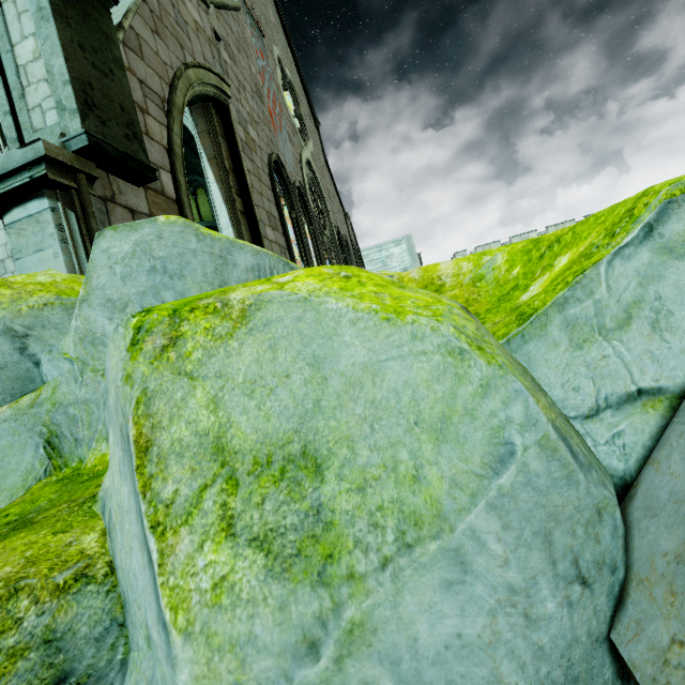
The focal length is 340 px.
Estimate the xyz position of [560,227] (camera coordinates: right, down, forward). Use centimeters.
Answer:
(2184, -1154, 3434)

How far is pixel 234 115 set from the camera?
8461 mm

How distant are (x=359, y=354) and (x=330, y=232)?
59.0 ft

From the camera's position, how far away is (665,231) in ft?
3.75

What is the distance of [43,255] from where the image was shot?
3342 millimetres

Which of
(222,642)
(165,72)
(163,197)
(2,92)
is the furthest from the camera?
(165,72)

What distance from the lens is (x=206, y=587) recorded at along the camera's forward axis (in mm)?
799

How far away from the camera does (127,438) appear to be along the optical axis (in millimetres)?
1069

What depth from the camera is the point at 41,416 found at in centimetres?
241

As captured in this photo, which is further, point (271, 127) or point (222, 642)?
point (271, 127)

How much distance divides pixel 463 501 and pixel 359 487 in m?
0.27

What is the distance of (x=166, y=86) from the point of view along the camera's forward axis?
5488 mm

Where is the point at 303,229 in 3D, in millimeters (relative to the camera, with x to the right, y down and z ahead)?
(-1363, -3938, 11945)

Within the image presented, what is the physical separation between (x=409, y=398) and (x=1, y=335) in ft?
10.4

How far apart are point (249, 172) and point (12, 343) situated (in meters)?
7.29

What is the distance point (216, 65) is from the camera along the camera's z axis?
771 cm

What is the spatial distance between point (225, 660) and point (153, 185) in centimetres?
526

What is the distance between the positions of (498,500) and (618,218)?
4.12 feet

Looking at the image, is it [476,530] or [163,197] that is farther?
[163,197]

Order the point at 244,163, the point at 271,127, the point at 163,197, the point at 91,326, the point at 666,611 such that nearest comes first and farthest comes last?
the point at 666,611 → the point at 91,326 → the point at 163,197 → the point at 244,163 → the point at 271,127

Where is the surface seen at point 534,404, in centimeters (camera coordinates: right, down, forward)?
(51, 16, 91)

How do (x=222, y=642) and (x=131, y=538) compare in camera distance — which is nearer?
(x=222, y=642)

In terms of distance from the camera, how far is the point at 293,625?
0.75 m
